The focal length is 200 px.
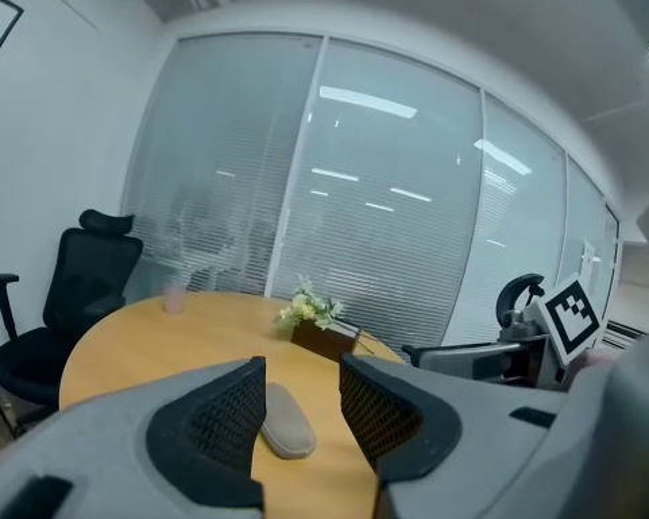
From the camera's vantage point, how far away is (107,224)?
2.408 ft

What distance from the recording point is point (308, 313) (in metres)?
0.611

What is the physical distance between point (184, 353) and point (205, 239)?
0.723 meters

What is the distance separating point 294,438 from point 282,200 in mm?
942

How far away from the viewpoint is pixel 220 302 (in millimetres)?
761

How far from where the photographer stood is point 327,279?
103.5 centimetres

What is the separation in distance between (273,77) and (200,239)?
1018mm

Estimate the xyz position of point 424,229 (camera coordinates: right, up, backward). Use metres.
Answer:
(0.537, 0.156, -1.056)

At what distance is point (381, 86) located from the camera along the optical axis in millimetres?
954

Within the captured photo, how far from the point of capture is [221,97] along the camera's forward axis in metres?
0.882

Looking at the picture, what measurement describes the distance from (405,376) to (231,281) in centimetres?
106.2

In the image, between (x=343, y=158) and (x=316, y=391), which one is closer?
(x=316, y=391)

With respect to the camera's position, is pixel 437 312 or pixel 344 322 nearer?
pixel 344 322

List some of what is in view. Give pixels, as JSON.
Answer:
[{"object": "glasses case", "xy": [290, 423]}]

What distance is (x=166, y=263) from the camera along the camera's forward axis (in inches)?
37.71

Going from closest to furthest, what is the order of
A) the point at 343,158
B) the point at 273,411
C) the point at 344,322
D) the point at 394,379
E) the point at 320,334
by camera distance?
1. the point at 394,379
2. the point at 273,411
3. the point at 320,334
4. the point at 344,322
5. the point at 343,158

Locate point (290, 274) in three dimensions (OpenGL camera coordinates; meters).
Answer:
(-0.169, -0.076, -1.017)

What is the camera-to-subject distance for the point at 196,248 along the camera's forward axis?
968 millimetres
